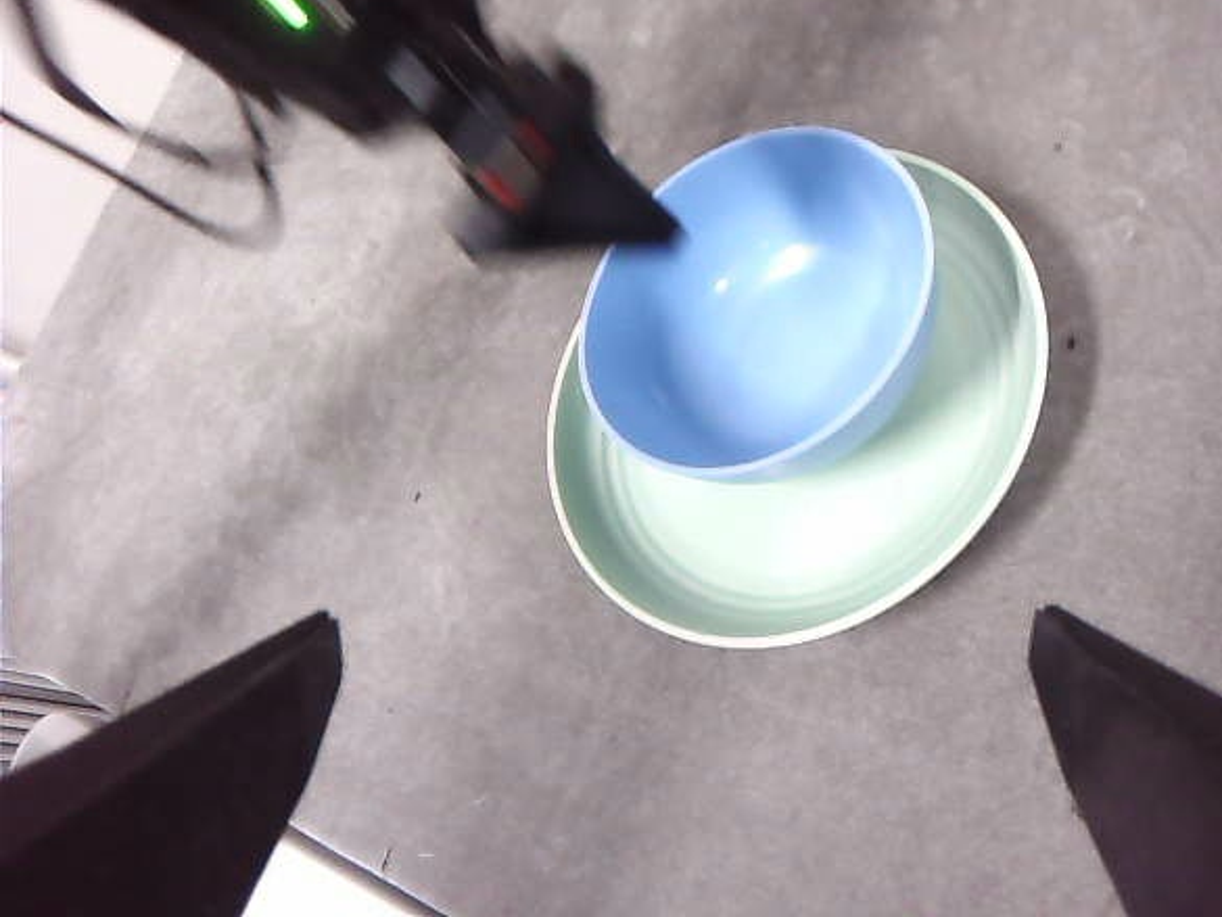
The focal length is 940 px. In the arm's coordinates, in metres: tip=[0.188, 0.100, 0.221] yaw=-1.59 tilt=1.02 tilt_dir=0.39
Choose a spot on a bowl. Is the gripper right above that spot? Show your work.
Bowl: pixel (757, 299)
Going straight down, the gripper lands at: (1063, 818)
Gap right in the picture ~ -0.079 m
Gap up in the picture ~ 0.202 m
Picture right, in the arm's axes = (cos(yaw), sin(yaw)) = (cos(-1.59), sin(-1.59)) = (-0.019, -1.000)
Picture up, in the arm's axes = (-sin(yaw), cos(yaw)) = (1.000, -0.019)
Move = gap right * picture right + gap up * picture up = -0.079 * (-0.019, -1.000) + 0.202 * (1.000, -0.019) = (0.204, 0.075) m
Target = tip + move = (0.188, 0.100) + (0.204, 0.075) = (0.392, 0.175) m
Length of the move = sqrt(0.204**2 + 0.075**2) = 0.217 m
Lined up (within 0.02 m)? 0.217 >= 0.02, so no
